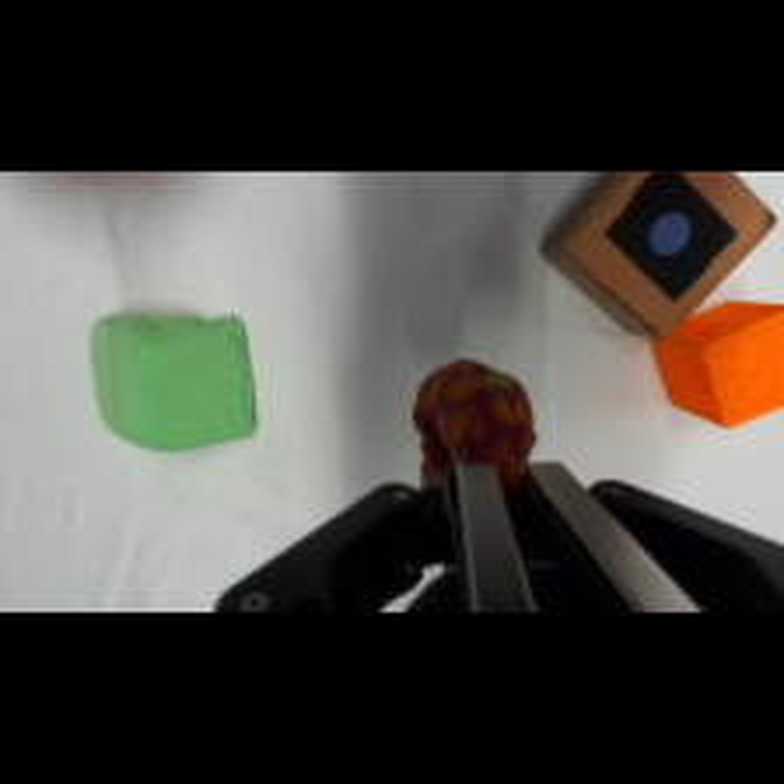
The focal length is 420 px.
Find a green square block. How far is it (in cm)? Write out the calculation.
Location: (166, 386)
Edge pixels: (173, 320), (173, 449)
Apparent span = 449 − 320 = 129 px
Real span ≈ 8.2 cm
Distance = focal length × real span ÷ apparent span = 420 × 8.2 ÷ 129 = 26.7 cm
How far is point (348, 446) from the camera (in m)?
0.312
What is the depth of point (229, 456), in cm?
31.3
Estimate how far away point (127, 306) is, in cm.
28.6
